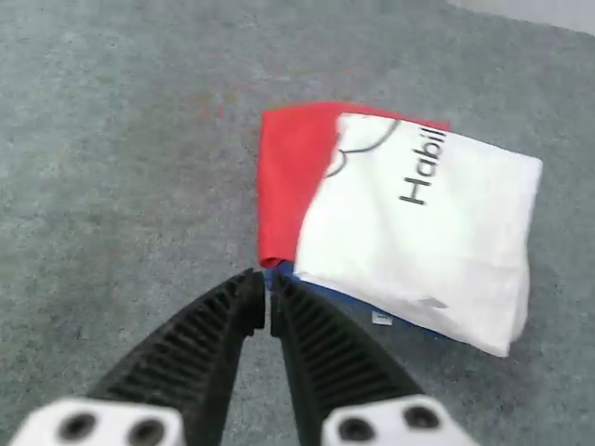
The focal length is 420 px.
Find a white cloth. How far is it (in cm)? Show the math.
Pixel: (418, 218)
Edges: (317, 191), (526, 260)
Span in the image = √((526 − 317)² + (260 − 191)²) = 220 px
Actual span ≈ 15.0 cm
Distance from the camera = focal length × actual span / span in the image = 420 × 15.0 / 220 = 28.6 cm
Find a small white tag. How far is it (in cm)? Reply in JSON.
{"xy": [381, 320], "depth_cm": 34.0}
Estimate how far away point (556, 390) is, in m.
0.340
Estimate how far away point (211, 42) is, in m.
0.412
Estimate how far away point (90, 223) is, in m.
0.338
